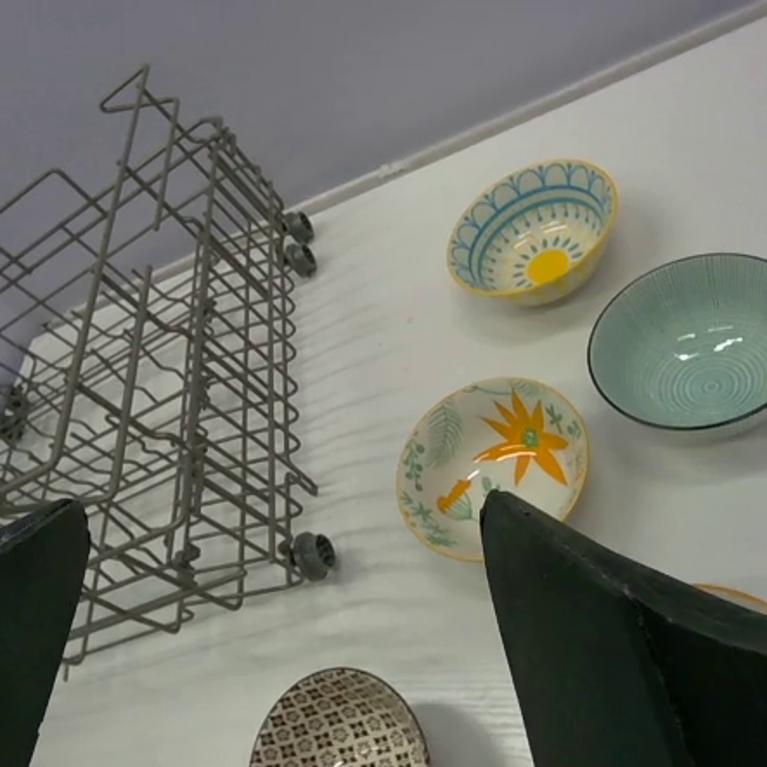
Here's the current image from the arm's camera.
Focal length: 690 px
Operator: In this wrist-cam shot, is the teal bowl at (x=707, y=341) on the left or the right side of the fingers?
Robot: right
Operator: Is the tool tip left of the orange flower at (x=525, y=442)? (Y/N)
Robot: Y
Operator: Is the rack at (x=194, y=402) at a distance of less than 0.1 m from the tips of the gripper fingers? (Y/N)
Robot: N
